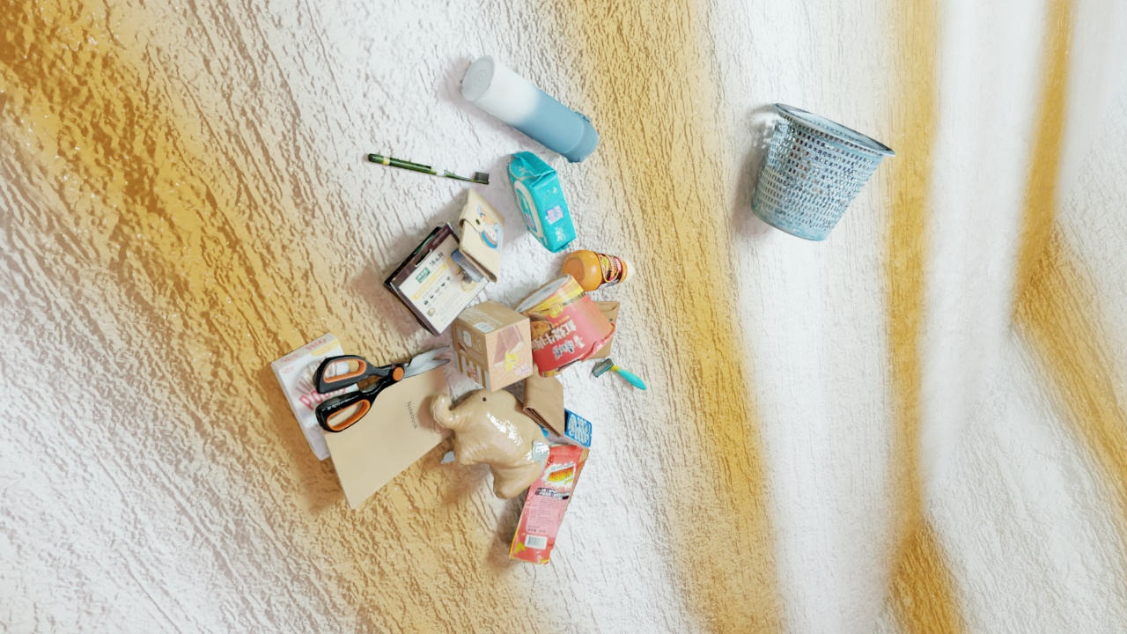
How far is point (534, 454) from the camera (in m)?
1.290
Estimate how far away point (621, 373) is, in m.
1.419
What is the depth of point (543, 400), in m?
1.280
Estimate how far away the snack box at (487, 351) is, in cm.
117.3
